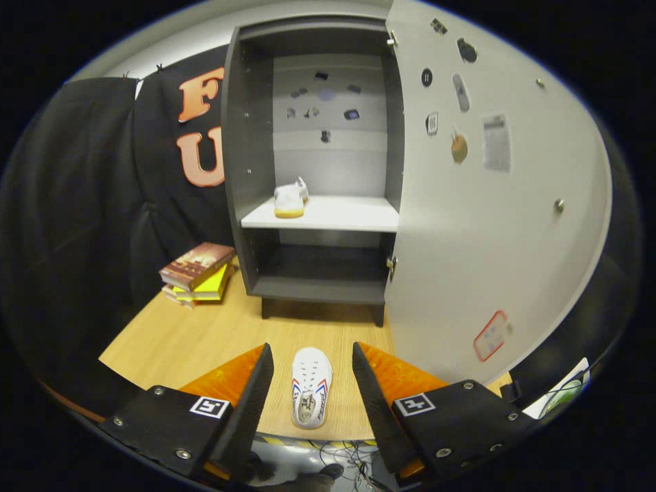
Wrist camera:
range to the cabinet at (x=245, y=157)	42.2 centimetres
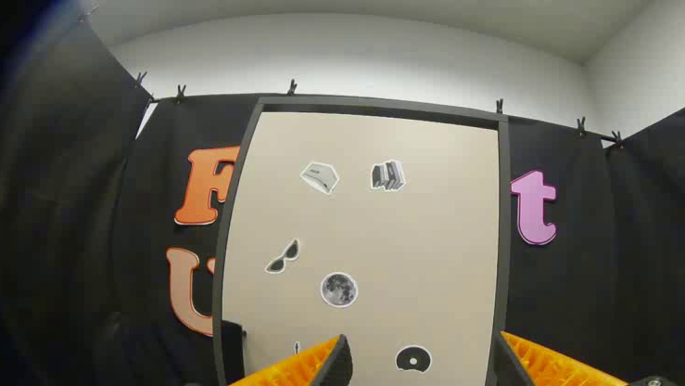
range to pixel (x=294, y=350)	30.5 centimetres
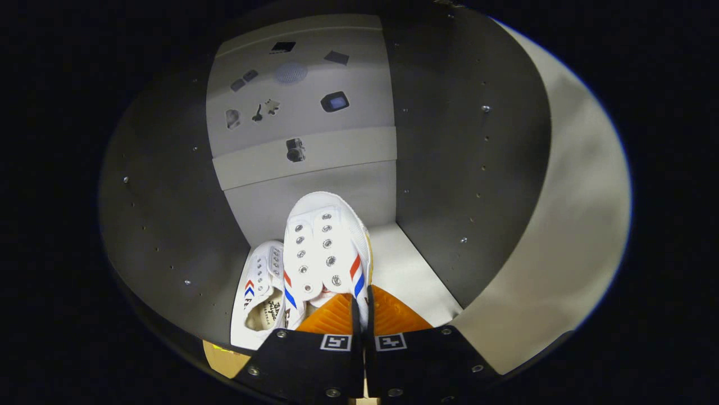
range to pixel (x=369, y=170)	32.1 centimetres
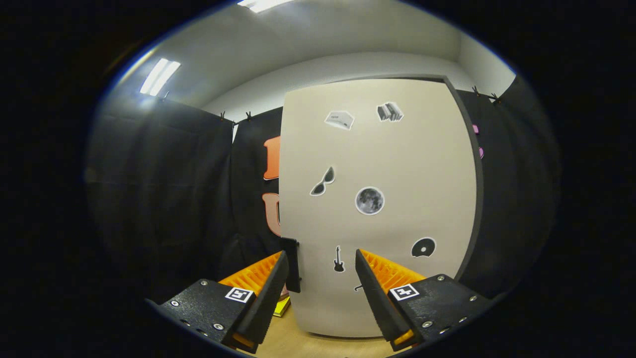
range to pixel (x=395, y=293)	6.2 centimetres
